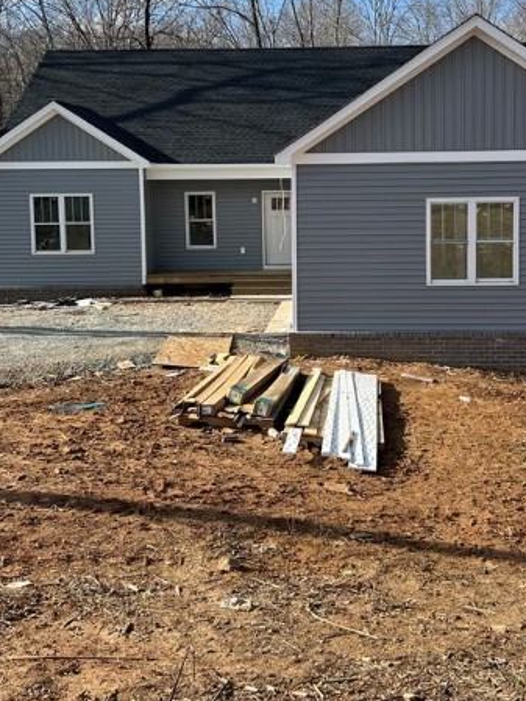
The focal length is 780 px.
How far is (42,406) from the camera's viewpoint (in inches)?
391

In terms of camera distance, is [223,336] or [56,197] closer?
[223,336]

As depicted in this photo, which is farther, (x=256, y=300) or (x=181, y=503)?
(x=256, y=300)

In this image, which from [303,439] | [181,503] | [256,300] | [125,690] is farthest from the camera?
[256,300]

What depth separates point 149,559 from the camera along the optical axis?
561cm

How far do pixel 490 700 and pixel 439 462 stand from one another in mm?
4515

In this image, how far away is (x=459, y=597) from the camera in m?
5.02

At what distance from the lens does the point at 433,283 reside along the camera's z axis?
1239cm

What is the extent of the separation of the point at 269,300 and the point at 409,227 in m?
6.08

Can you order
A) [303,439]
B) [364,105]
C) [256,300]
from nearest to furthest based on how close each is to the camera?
[303,439]
[364,105]
[256,300]

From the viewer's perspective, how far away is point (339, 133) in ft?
39.9

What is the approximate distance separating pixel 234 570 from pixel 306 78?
19032 millimetres

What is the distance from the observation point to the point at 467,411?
10.0 metres

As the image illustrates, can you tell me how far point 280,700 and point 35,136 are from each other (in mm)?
17032

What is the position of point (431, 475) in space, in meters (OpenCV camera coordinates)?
(1.66, 1.21, 7.72)

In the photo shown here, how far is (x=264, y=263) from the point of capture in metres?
19.6

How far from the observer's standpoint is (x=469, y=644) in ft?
14.1

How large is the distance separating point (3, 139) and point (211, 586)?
1561 cm

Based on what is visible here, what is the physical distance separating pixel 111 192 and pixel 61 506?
13178 mm

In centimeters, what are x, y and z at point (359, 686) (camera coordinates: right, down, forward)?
(46, 155, 382)

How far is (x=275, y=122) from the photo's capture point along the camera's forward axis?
20.3m

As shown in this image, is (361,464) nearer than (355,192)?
Yes

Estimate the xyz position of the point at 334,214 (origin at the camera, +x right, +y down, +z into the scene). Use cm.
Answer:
(117, -221, 1244)
